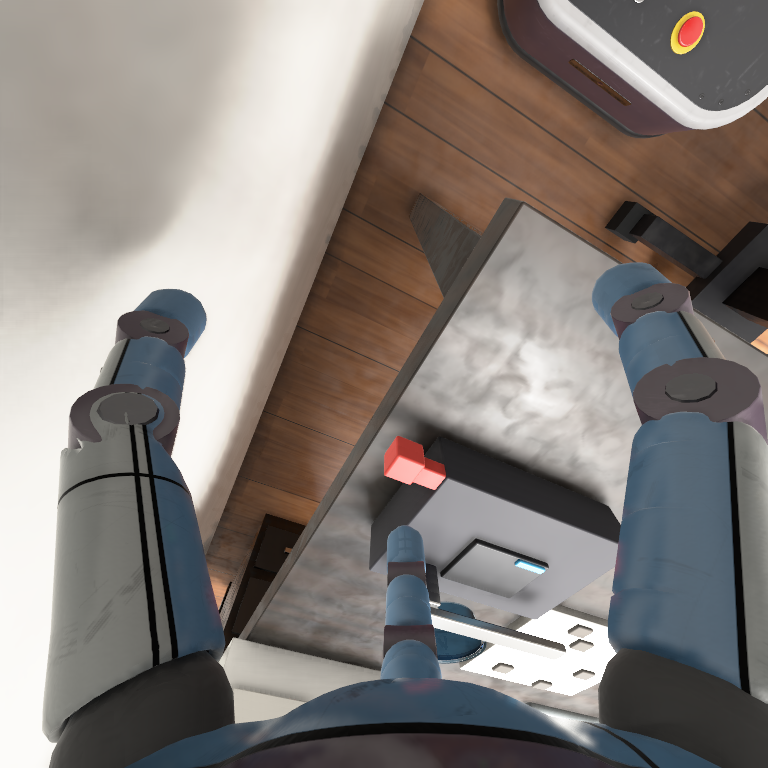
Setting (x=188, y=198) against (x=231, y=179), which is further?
(x=231, y=179)

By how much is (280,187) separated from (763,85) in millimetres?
832

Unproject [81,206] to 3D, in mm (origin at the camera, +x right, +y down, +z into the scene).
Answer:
(-82, -48, 94)

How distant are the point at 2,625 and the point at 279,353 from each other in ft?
2.584

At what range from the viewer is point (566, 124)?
80.1 cm

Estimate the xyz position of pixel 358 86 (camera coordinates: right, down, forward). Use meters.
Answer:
(-0.030, -0.347, 0.407)

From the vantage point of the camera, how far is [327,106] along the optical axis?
306 mm

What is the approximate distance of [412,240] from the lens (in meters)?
0.935

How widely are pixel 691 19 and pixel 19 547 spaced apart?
942 millimetres

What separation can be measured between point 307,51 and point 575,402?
30.4 cm

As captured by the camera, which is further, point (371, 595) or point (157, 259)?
point (371, 595)

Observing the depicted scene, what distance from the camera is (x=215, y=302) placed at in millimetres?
236

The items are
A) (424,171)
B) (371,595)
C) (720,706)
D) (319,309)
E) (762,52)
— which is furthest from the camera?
(319,309)

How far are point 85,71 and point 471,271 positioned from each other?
212 millimetres

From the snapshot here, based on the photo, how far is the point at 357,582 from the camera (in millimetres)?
431

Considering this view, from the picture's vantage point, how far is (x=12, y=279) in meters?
0.083

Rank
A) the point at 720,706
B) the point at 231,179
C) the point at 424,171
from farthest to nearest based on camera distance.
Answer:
the point at 424,171
the point at 231,179
the point at 720,706

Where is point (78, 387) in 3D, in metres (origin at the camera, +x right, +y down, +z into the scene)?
(-0.111, 0.001, 0.127)

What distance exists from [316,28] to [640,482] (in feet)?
0.919

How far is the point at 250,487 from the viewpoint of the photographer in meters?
1.441

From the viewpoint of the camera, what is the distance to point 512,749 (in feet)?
0.080

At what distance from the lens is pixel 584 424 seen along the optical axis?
0.982ft

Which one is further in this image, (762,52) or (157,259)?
(762,52)
